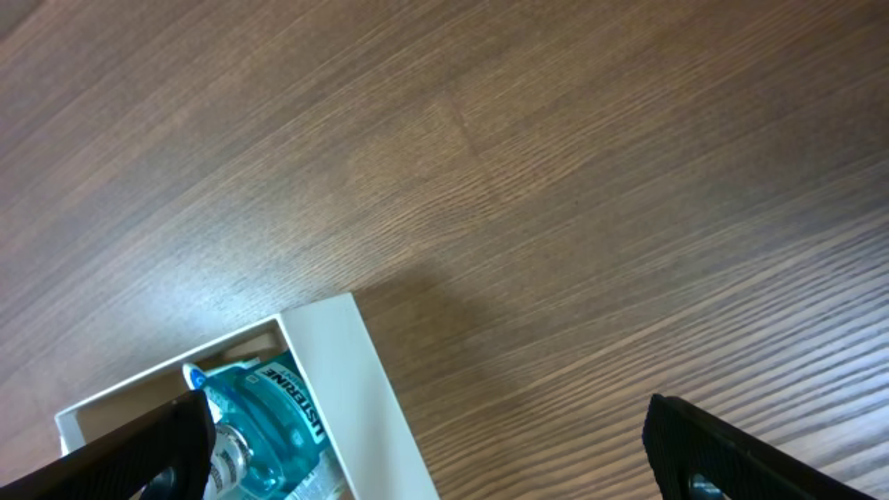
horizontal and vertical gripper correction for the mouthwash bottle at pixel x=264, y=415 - 9.4 centimeters left and 10.8 centimeters down.
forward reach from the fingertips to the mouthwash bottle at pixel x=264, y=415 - 10.7 centimeters.
